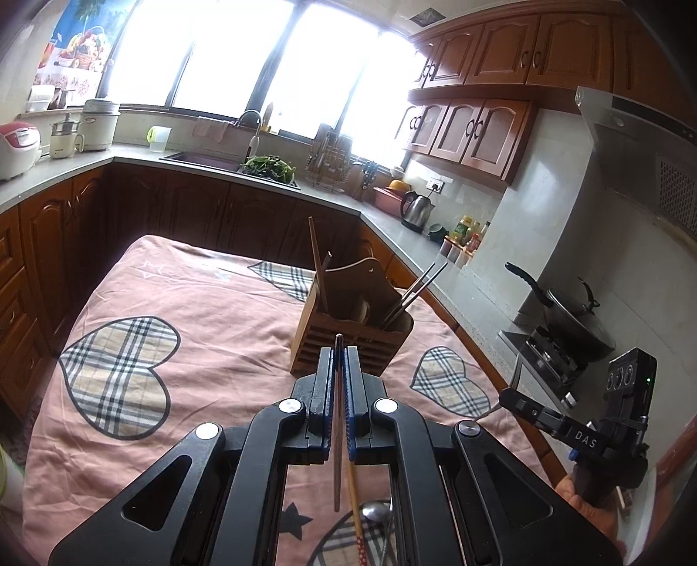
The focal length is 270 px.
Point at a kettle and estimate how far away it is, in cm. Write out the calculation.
Position in the image: (417, 205)
Opposite edges: (400, 204), (428, 218)
Size in the image = sqrt((428 - 400)**2 + (218 - 204)**2) = 31 px
Physical size ~ 19.3 cm
Depth = focal length * physical size / size in the image = 270 * 19.3 / 31 = 168.1 cm
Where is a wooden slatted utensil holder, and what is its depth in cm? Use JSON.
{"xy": [359, 284], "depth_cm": 39.3}
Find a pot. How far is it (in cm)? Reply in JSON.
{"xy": [560, 307], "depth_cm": 56.2}
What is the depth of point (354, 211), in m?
1.437
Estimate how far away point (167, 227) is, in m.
1.215
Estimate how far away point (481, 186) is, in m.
1.332
